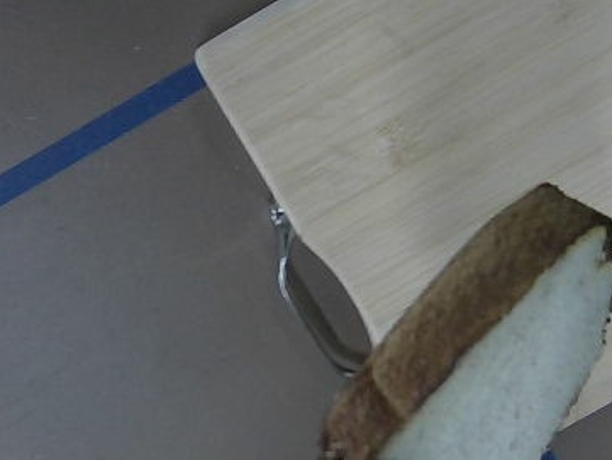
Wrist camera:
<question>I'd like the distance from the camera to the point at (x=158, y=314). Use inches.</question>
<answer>The camera sees the point at (x=158, y=314) at a depth of 12 inches.</answer>
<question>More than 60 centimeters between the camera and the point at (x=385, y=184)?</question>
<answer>No.</answer>
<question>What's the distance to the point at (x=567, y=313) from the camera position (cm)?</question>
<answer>In this image, the depth of the point at (x=567, y=313) is roughly 17 centimeters.</answer>
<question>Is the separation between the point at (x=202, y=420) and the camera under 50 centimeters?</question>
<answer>Yes.</answer>
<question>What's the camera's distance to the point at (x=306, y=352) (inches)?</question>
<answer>Looking through the camera, the point at (x=306, y=352) is about 13 inches away.</answer>
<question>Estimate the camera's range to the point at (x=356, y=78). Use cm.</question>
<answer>Measured from the camera, the point at (x=356, y=78) is 27 centimeters away.</answer>
